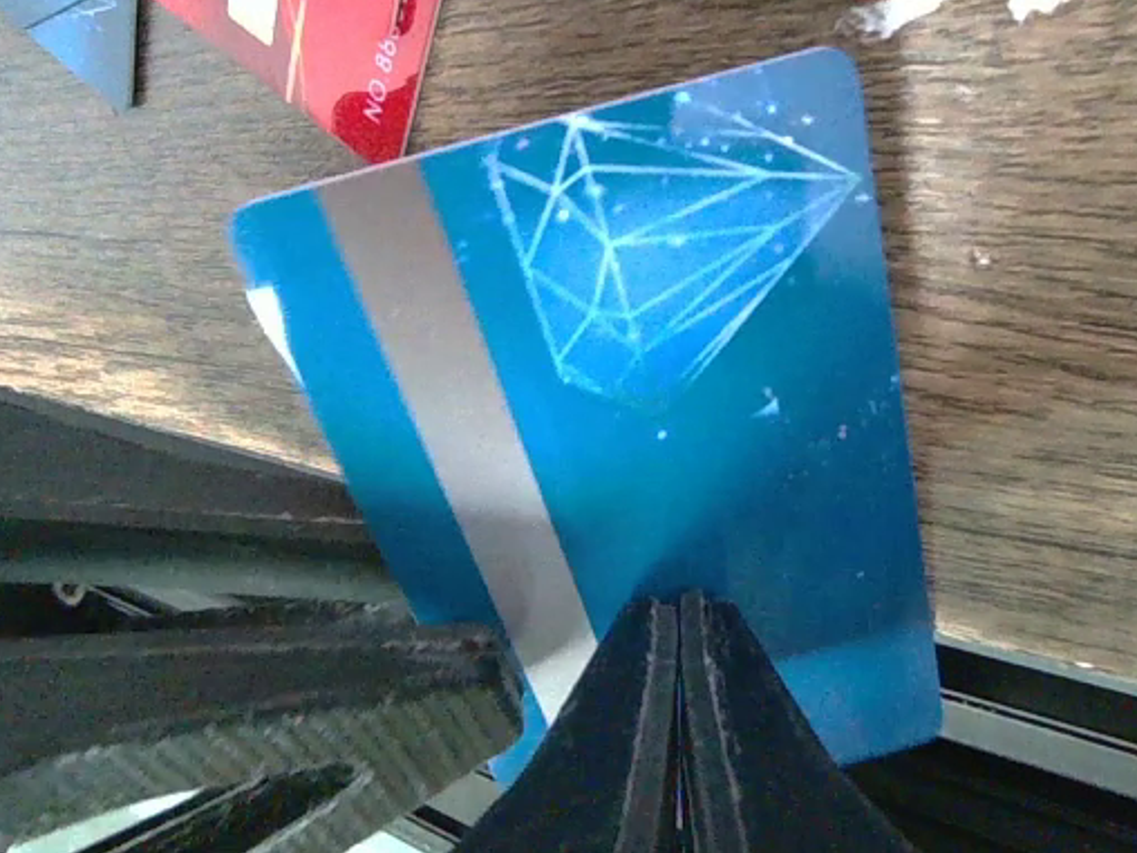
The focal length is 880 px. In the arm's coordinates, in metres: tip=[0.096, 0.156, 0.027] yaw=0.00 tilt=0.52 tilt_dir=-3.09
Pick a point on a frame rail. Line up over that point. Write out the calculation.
Frame rail: pixel (1115, 737)
Spot straight below the gripper: (752, 547)
Error right in the image ≈ 0.046 m
Error up in the image ≈ -0.024 m
Image right, in the arm's axes = (cos(yaw), sin(yaw)) = (cos(0.00), sin(0.00)) = (1.000, 0.000)
Image up, in the arm's axes = (-sin(yaw), cos(yaw)) = (0.000, 1.000)
Move = error right × image right + error up × image up = 0.046 × (1.000, 0.000) + (-0.024) × (0.000, 1.000) = (0.046, -0.024) m
Goal = tip + move = (0.096, 0.156) + (0.046, -0.024) = (0.142, 0.132) m
Length of the move = √(0.046² + (-0.024)²) = 0.052 m
Lined up before moving (within 0.02 m)? 0.052 ≥ 0.02, so no
